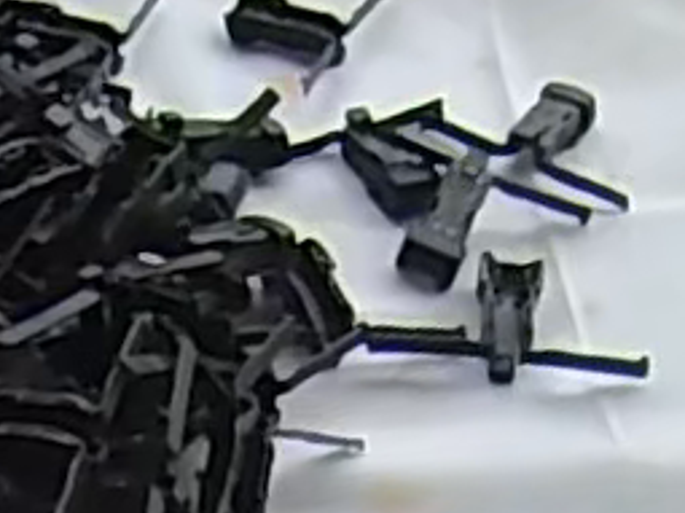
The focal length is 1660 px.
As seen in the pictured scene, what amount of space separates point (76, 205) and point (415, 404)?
0.118m

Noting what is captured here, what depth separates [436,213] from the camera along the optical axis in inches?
21.68

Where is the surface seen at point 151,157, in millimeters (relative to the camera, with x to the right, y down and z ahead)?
(-54, -28, 467)

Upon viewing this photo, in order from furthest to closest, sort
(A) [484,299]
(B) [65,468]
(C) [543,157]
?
(C) [543,157] → (A) [484,299] → (B) [65,468]

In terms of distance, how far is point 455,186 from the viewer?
0.558 metres

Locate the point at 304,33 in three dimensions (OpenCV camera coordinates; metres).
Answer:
(-0.014, -0.085, 0.631)

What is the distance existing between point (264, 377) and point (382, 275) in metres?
0.079

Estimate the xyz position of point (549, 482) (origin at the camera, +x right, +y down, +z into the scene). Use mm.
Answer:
(59, 64, 480)

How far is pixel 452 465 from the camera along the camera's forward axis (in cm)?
48.0

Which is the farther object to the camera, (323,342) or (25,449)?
(323,342)

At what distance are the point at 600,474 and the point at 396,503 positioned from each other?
6.1 cm

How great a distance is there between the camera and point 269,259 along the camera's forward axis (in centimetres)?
51.0

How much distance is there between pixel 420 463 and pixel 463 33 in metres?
0.236

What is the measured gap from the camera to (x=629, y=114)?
0.633 meters

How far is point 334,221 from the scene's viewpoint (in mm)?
567

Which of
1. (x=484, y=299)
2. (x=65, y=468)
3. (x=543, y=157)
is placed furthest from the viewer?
(x=543, y=157)

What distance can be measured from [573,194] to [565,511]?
0.466 ft

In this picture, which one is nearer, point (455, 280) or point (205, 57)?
point (455, 280)

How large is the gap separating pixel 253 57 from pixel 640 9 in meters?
0.165

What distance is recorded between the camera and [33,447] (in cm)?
38.7

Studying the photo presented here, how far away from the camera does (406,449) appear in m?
0.481

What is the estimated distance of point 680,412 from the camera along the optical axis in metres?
0.504
